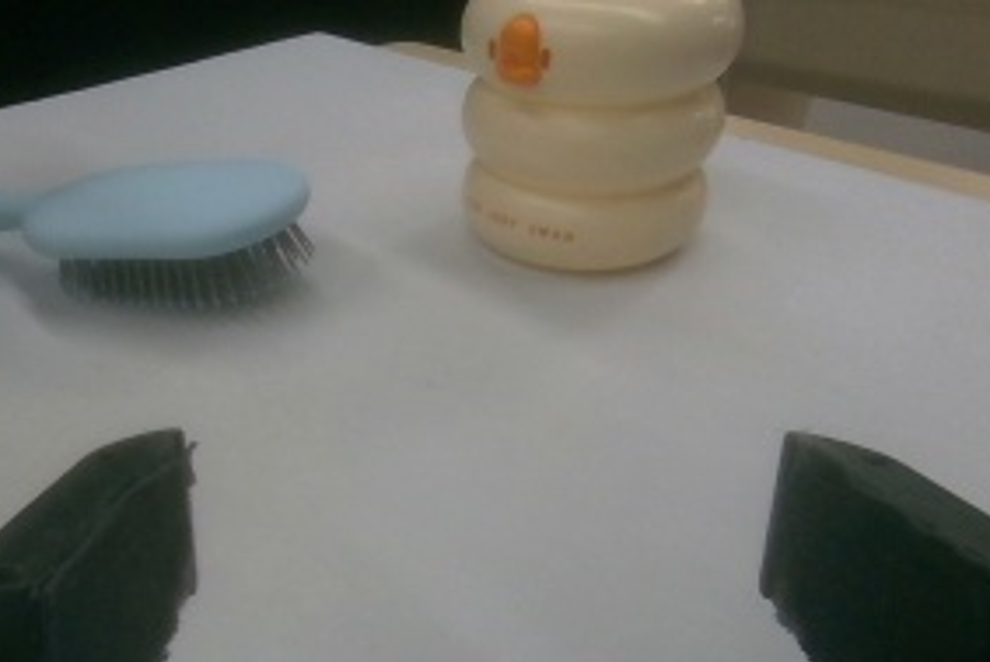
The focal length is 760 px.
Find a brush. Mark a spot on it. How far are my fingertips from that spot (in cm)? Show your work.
Where the fingertips would meet: at (471, 478), depth: about 11.2 cm
Brush: at (169, 236), depth: about 28.0 cm
Forward = object depth - fingertip depth = 28.0 - 11.2 = 16.8 cm
Right of the fingertips: about -9.8 cm
Down from the fingertips: about -7.7 cm
Total distance = sqrt(forward^2 + right^2 + down^2) = sqrt(16.8^2 + (-9.8)^2 + (-7.7)^2) = 20.9 cm
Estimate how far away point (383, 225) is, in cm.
34.6
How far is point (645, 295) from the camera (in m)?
0.295
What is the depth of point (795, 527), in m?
0.091
